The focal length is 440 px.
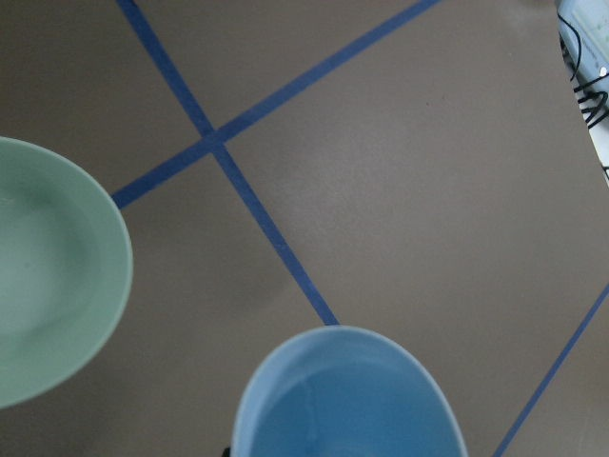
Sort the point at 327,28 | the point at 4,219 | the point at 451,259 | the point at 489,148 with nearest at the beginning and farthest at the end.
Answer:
the point at 4,219 → the point at 327,28 → the point at 451,259 → the point at 489,148

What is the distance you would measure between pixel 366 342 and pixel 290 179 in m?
0.156

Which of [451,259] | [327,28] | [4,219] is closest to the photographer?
[4,219]

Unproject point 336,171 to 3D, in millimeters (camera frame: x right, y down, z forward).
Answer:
(24, -42, 334)

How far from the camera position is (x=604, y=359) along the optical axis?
0.528 m

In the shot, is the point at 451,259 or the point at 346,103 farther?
the point at 451,259

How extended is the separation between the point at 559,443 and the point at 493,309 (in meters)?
0.192

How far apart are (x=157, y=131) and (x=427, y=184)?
0.228 m

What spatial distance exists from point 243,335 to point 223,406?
0.047m

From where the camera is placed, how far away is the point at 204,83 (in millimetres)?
282

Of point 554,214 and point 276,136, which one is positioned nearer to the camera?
point 276,136

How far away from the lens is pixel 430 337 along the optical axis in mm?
383

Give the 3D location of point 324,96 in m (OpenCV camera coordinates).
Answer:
(0.014, -0.097, 0.328)

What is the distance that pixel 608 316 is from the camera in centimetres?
53.3

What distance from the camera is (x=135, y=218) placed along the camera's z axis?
262 mm

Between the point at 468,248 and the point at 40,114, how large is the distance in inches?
13.80

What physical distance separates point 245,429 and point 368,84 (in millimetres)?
278

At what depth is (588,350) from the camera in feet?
1.675

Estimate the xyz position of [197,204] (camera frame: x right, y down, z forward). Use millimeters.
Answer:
(-68, -14, 280)

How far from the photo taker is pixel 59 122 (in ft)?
0.793

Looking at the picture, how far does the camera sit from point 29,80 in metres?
0.234

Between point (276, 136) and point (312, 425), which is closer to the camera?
point (312, 425)

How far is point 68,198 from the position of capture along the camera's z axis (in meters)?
0.226
